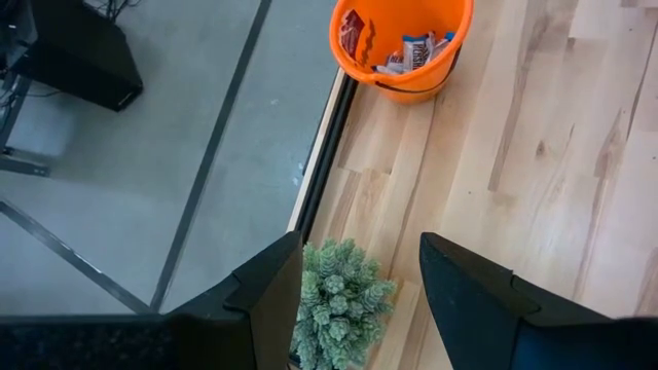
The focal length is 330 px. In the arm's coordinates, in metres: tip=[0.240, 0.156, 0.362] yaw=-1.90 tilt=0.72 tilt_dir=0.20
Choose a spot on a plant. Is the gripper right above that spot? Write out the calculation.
Plant: pixel (343, 306)
Spot straight below the gripper: (455, 267)
Gap right in the picture ≈ -0.106 m
Gap up in the picture ≈ -0.042 m
Picture right, in the arm's axes = (cos(yaw), sin(yaw)) = (cos(-1.90), sin(-1.90)) = (-0.323, -0.946)
Picture up, in the arm's axes = (-sin(yaw), cos(yaw)) = (0.946, -0.323)
Move = gap right * picture right + gap up * picture up = -0.106 * (-0.323, -0.946) + (-0.042) * (0.946, -0.323) = (-0.005, 0.114) m
Goal = tip + move = (0.240, 0.156) + (-0.005, 0.114) = (0.235, 0.270) m
Length of the move = sqrt((-0.005)^2 + 0.114^2) = 0.114 m
Lined up (within 0.02 m)? 0.114 >= 0.02, so no
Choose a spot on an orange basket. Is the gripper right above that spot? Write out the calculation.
Orange basket: pixel (371, 22)
Spot straight below the gripper: (455, 267)
Gap right in the picture ≈ -0.072 m
Gap up in the picture ≈ 0.337 m
Picture right, in the arm's axes = (cos(yaw), sin(yaw)) = (cos(-1.90), sin(-1.90)) = (-0.323, -0.946)
Picture up, in the arm's axes = (-sin(yaw), cos(yaw)) = (0.946, -0.323)
Move = gap right * picture right + gap up * picture up = -0.072 * (-0.323, -0.946) + 0.337 * (0.946, -0.323) = (0.342, -0.041) m
Goal = tip + move = (0.240, 0.156) + (0.342, -0.041) = (0.582, 0.115) m
Length of the move = sqrt(0.342^2 + (-0.041)^2) = 0.344 m
Lined up (within 0.02 m)? 0.344 >= 0.02, so no
